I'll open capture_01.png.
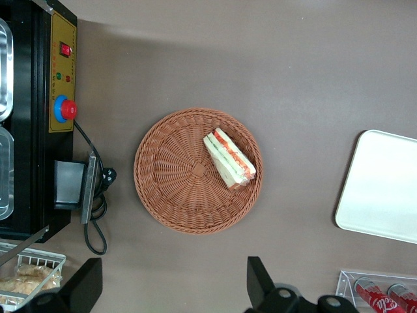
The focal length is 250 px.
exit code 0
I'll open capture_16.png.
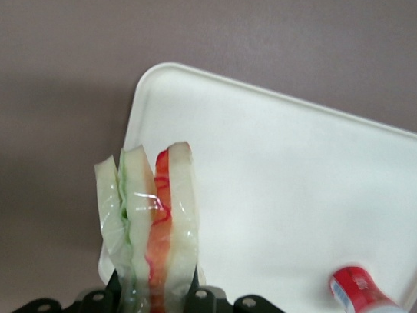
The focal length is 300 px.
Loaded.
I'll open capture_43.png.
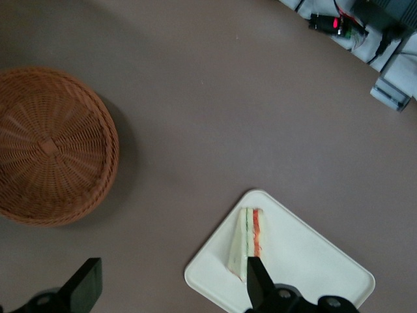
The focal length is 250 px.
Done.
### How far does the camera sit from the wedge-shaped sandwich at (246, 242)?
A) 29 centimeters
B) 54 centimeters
B

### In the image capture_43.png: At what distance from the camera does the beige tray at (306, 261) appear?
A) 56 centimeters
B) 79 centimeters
A

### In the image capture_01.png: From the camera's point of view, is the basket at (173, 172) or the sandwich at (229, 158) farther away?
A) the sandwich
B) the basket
B

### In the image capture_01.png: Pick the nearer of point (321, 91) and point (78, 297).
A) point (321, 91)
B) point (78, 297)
B

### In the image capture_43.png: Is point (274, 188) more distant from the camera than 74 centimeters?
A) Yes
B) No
B

